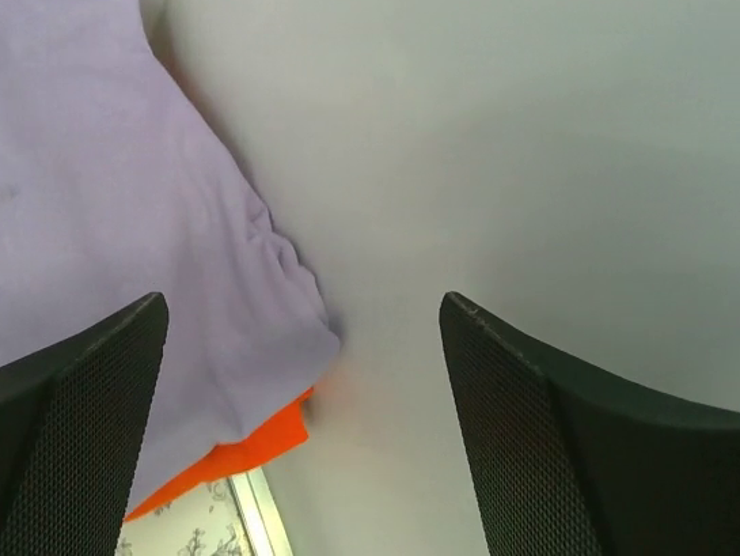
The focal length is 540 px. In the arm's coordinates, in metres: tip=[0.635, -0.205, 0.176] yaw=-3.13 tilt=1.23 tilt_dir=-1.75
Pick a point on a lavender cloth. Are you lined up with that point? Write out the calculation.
Lavender cloth: at (52, 182)
Spot straight below the gripper: (218, 334)
Error right in the picture ≈ -0.067 m
Error up in the picture ≈ 0.055 m
Picture right, in the arm's axes = (cos(yaw), sin(yaw)) = (cos(-3.13), sin(-3.13)) = (-1.000, -0.012)
Picture up, in the arm's axes = (-sin(yaw), cos(yaw)) = (0.012, -1.000)
Move = error right × picture right + error up × picture up = -0.067 × (-1.000, -0.012) + 0.055 × (0.012, -1.000) = (0.068, -0.054) m
Target = tip + move = (0.635, -0.205) + (0.068, -0.054) = (0.703, -0.259) m
Distance to move = √(0.068² + (-0.054)²) = 0.087 m
Lined up (within 0.02 m)? 0.087 ≥ 0.02, so no
